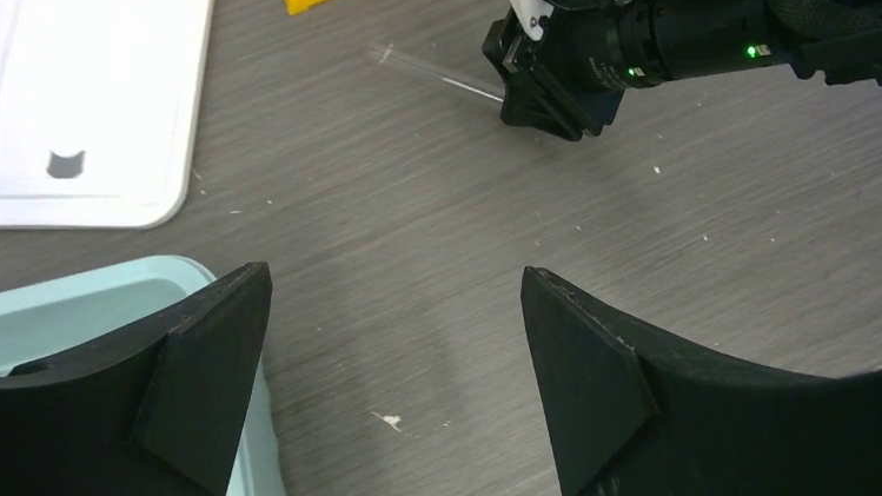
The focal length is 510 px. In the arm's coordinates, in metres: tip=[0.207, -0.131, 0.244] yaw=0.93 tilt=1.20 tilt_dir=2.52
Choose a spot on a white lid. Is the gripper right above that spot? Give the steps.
White lid: at (60, 143)
Going straight down, the gripper lands at: (413, 342)
Offset right in the picture ~ -0.290 m
Offset up in the picture ~ 0.162 m
Picture right, in the arm's axes = (cos(yaw), sin(yaw)) = (cos(0.93), sin(0.93)) = (0.598, 0.802)
Picture up, in the arm's axes = (-sin(yaw), cos(yaw)) = (-0.802, 0.598)
Move = offset right * picture right + offset up * picture up = -0.290 * (0.598, 0.802) + 0.162 * (-0.802, 0.598) = (-0.303, -0.136) m
Target = tip + move = (0.207, -0.131) + (-0.303, -0.136) = (-0.096, -0.267) m
Distance to move = sqrt((-0.303)**2 + (-0.136)**2) = 0.332 m
Lined up (within 0.02 m)? 0.332 >= 0.02, so no
